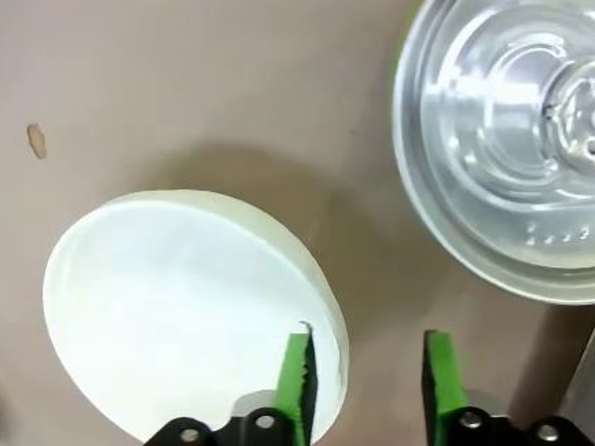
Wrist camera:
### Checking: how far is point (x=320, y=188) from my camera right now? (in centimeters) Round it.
18 cm

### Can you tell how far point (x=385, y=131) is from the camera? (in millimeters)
167 mm

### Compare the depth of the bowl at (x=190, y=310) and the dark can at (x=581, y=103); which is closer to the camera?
the dark can

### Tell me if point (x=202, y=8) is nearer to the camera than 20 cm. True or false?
true

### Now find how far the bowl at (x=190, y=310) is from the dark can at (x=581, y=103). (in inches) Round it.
6 in

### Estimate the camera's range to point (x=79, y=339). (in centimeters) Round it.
17 cm

